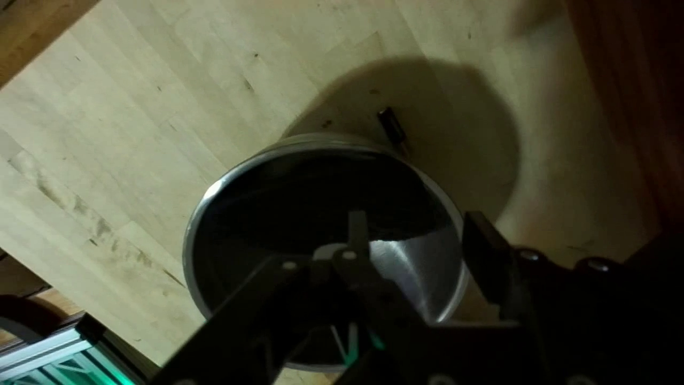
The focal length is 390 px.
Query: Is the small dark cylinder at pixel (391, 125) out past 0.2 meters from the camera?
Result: yes
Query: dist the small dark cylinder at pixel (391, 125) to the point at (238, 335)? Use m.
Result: 0.290
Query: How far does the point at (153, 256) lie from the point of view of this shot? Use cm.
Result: 42.4
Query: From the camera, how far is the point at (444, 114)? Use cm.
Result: 35.9
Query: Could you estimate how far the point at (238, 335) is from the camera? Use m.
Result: 0.089
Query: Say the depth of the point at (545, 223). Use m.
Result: 0.418
